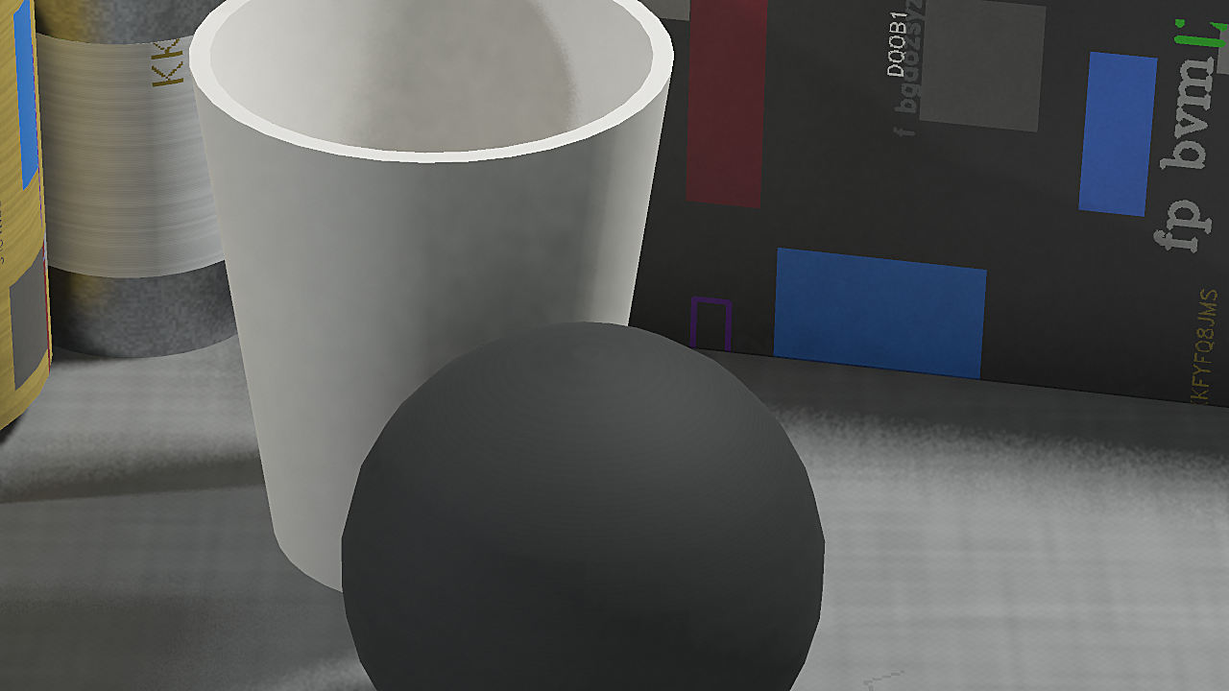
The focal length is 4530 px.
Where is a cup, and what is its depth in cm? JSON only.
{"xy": [409, 229], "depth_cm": 63.5}
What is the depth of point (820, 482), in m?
0.710
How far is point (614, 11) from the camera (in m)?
0.675
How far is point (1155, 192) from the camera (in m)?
0.715
